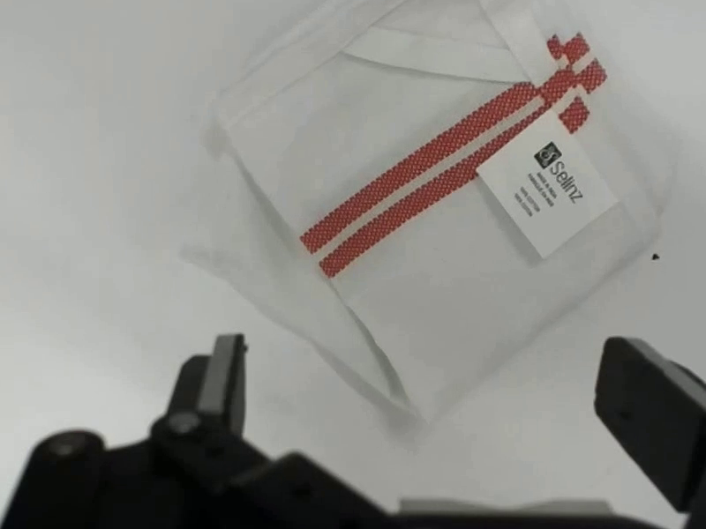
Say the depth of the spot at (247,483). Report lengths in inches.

3.5

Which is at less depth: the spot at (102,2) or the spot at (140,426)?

spot at (102,2)

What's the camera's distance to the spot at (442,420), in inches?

13.2

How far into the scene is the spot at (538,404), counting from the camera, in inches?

13.2

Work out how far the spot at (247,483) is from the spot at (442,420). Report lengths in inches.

10.1

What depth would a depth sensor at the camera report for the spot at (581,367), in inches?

13.1

